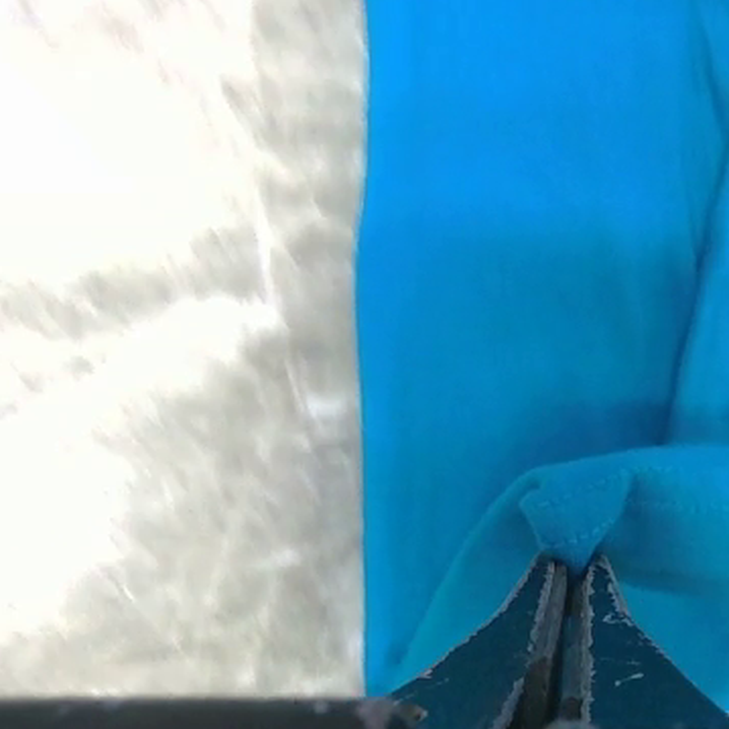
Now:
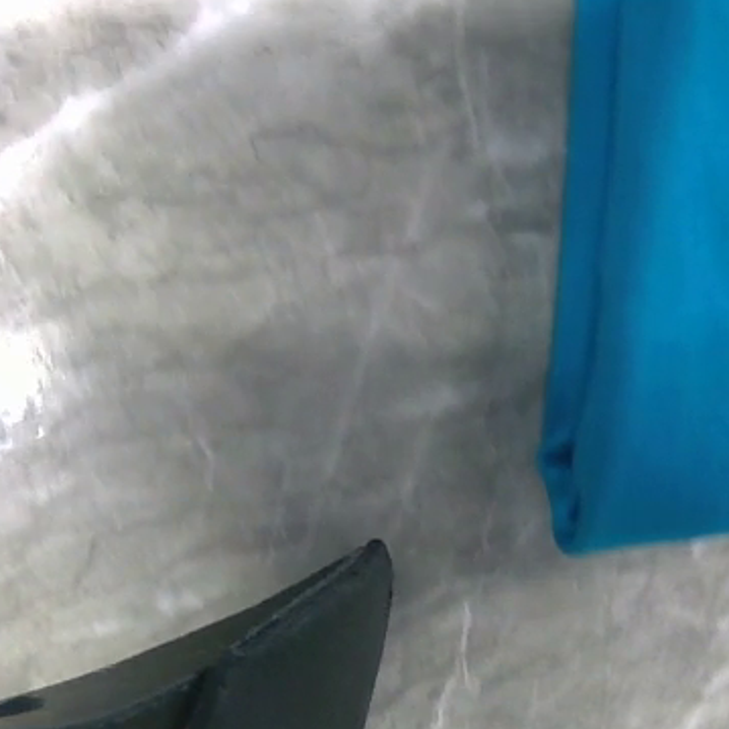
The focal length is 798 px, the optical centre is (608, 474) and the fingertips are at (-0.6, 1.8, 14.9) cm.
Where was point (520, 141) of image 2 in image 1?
[328, 400]
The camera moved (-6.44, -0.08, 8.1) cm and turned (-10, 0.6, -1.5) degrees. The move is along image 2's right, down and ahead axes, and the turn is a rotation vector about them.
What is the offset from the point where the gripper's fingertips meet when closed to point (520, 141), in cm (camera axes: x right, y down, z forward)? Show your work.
Match in image 1: (328, 400)
Lens distortion: small
With the camera's turn undone = (328, 400) rotated by (10, -0.6, 1.5) degrees = (313, 247)
Disparity in x = 313 - 520 = -207 px
Pixels from centre = 313 - 608 = -295 px
Depth = (focal length · move right - pixels from centre · move ahead) / disparity = (798 · (-6.44) - (-295) · 8.1) / (-207) = (-5139.12 - (-2389.5)) / (-207) = -2749.62 / (-207) = 13.3 cm
Right of the camera = (x - centre x) · depth / focal length = (520 - 608) · 13.3 / 798 = -1.5 cm
Down from the camera = (y - centre y) · depth / focal length = (141 - 474) · 13.3 / 798 = -5.6 cm
From the fingertips = (right, down, depth) - fingertips = (-1.5, -5.6, 13.3) - (-0.6, 1.8, 14.9) = (-0.9, -7.4, -1.6) cm
Between the fingers? no
